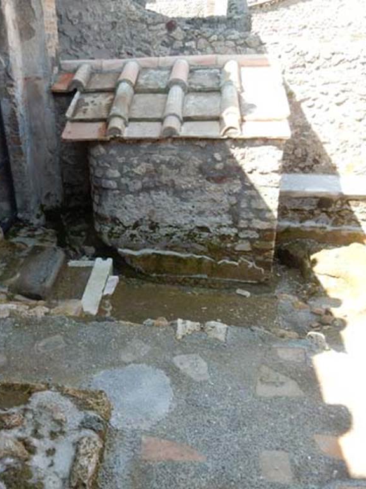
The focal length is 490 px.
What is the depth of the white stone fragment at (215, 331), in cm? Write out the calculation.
Opposite edges: (204, 325), (227, 334)
Physical size: about 12.0 cm
Size in pixels = sqrt((227 - 204)^2 + (334 - 325)^2) = 25 px
Distance from the camera = focal length * physical size / size in pixels = 490 * 12.0 / 25 = 235.2 cm
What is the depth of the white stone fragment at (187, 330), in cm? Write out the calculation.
Opposite edges: (176, 329), (201, 329)
Physical size: about 12.4 cm
Size in pixels = 201 - 176 = 25 px
Distance from the camera = focal length * physical size / size in pixels = 490 * 12.4 / 25 = 243.0 cm
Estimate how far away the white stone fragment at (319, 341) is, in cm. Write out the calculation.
Opposite edges: (309, 331), (328, 349)
Physical size: about 12.7 cm
Size in pixels = sqrt((328 - 309)^2 + (349 - 331)^2) = 26 px
Distance from the camera = focal length * physical size / size in pixels = 490 * 12.7 / 26 = 239.3 cm
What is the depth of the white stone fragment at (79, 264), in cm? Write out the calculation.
Opposite edges: (67, 263), (93, 264)
Physical size: about 22.8 cm
Size in pixels = sqrt((93 - 67)^2 + (264 - 263)^2) = 26 px
Distance from the camera = focal length * physical size / size in pixels = 490 * 22.8 / 26 = 429.7 cm
